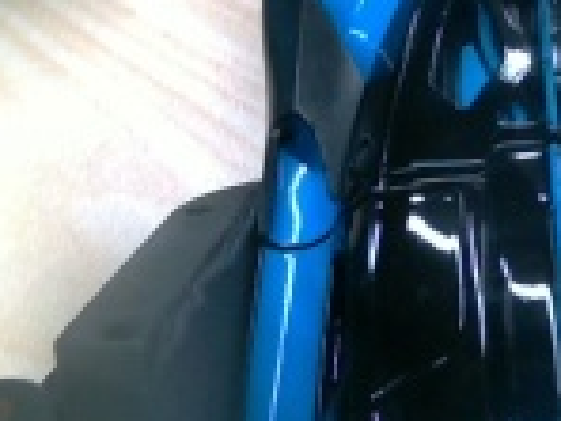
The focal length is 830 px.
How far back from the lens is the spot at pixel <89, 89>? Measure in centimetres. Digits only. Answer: 13.4
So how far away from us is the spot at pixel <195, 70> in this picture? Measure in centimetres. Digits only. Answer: 13.2
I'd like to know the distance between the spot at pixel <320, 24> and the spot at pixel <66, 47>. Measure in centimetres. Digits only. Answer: 6.1
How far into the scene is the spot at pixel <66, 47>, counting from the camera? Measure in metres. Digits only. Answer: 0.139
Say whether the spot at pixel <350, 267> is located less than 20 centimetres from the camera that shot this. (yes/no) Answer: Yes.
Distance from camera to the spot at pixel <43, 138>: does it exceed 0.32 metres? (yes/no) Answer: No.
